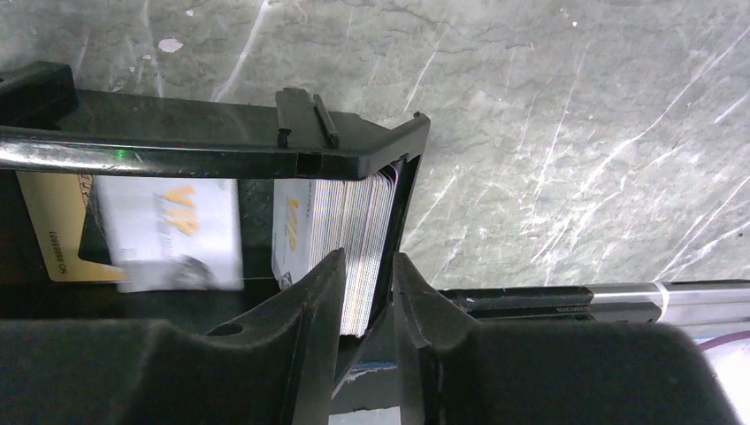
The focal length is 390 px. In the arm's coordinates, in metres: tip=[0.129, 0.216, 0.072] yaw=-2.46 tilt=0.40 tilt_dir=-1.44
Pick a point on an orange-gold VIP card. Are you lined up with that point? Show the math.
Orange-gold VIP card: pixel (56, 192)
Going straight down, the gripper lands at: (361, 238)
Gap right in the picture ≈ -0.131 m
Gap up in the picture ≈ 0.013 m
Picture right, in the arm's axes = (cos(yaw), sin(yaw)) = (cos(-2.46), sin(-2.46)) = (-0.777, -0.630)
Picture up, in the arm's axes = (-sin(yaw), cos(yaw)) = (0.630, -0.777)
Move = gap right · picture right + gap up · picture up = -0.131 · (-0.777, -0.630) + 0.013 · (0.630, -0.777) = (0.110, 0.072) m
Target = tip + move = (0.129, 0.216) + (0.110, 0.072) = (0.239, 0.288) m
Length of the move = √(0.110² + 0.072²) = 0.131 m
Lined up (within 0.02 m)? 0.131 ≥ 0.02, so no
